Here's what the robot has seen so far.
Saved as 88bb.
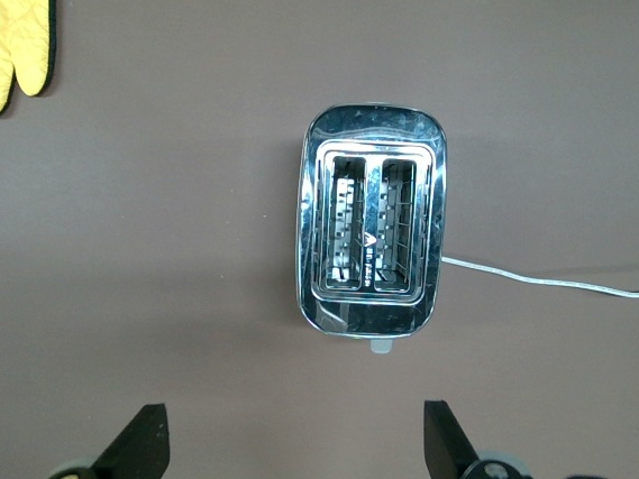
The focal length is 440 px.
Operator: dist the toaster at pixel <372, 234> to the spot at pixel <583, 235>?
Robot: 37.1cm or so.
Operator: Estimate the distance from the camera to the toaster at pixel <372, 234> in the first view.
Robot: Somewhere near 46.3cm.
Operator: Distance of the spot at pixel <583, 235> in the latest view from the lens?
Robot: The spot at pixel <583, 235> in the latest view sits about 62.9cm away.
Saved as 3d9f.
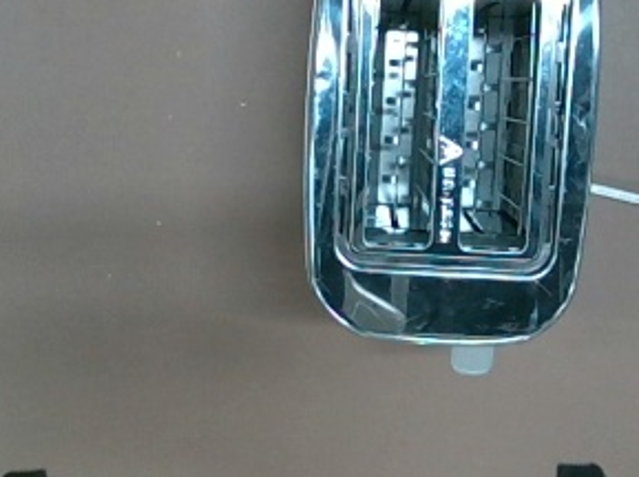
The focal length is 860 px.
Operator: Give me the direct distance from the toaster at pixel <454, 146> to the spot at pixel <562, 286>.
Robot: The distance is about 9.8cm.
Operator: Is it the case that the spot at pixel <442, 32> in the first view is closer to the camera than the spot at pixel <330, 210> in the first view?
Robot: No
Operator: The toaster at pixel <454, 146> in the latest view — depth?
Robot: I'd estimate 45.9cm.
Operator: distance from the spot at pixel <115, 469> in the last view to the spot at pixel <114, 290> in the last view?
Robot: Straight line: 14.3cm.
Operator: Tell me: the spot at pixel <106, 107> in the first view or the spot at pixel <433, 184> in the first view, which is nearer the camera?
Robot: Should be the spot at pixel <433, 184> in the first view.
